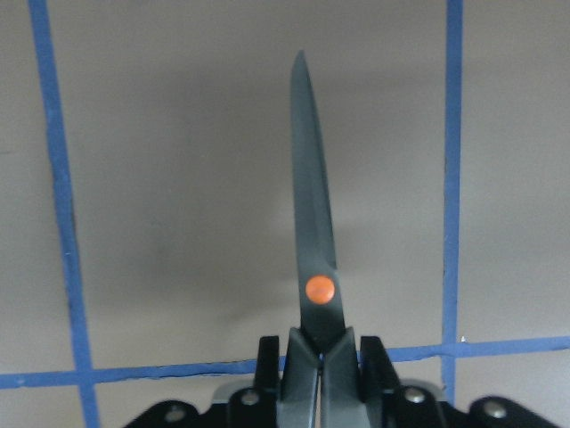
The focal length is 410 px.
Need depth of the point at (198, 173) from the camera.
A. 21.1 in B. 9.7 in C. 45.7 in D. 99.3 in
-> B
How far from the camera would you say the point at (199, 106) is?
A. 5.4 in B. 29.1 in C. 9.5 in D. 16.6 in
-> C
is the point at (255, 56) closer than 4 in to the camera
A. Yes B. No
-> B
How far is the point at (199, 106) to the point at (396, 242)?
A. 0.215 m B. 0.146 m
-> B
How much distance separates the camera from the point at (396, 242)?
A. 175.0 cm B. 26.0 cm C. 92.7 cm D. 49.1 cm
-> B
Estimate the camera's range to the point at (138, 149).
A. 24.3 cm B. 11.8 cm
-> A
